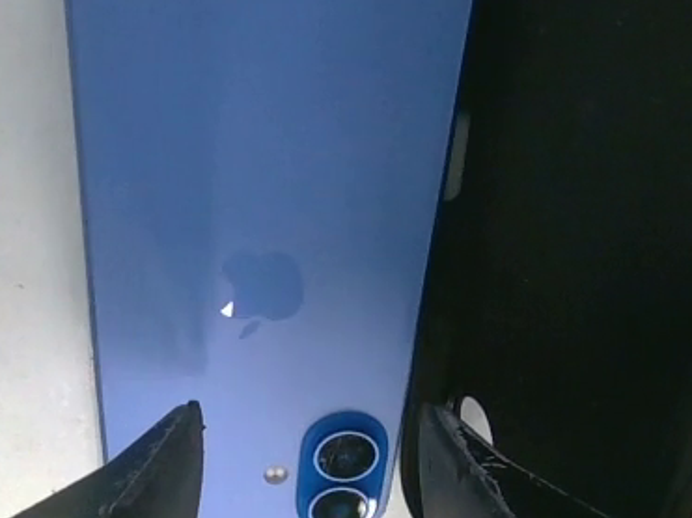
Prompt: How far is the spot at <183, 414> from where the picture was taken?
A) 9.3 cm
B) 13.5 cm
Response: B

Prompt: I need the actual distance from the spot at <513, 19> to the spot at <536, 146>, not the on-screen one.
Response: 2.3 cm

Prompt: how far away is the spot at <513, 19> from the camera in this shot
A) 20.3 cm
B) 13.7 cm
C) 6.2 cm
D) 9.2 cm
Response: B

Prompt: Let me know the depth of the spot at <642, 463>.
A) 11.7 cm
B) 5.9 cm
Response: A

